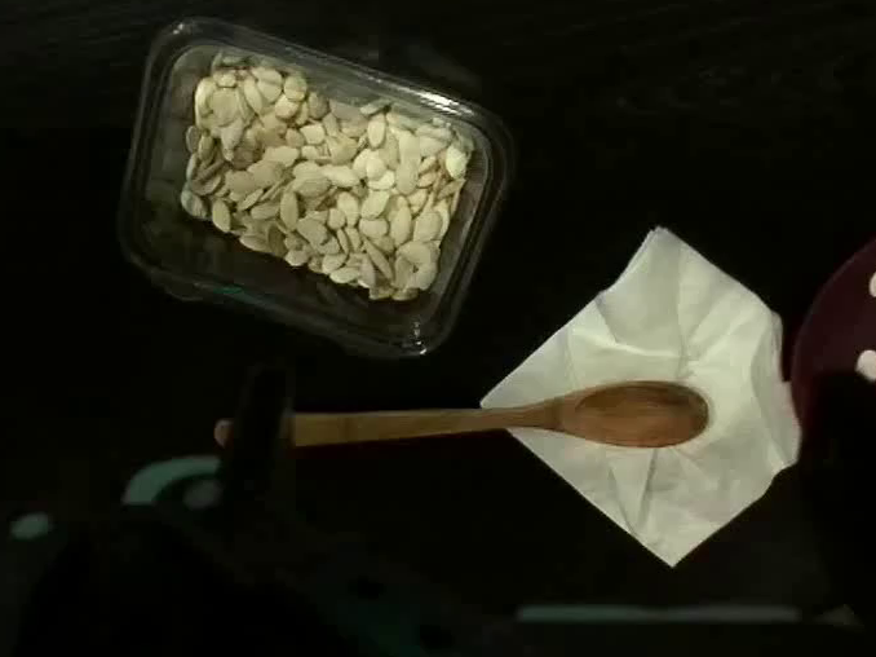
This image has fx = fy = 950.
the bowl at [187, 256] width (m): 0.191
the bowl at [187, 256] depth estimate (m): 0.522
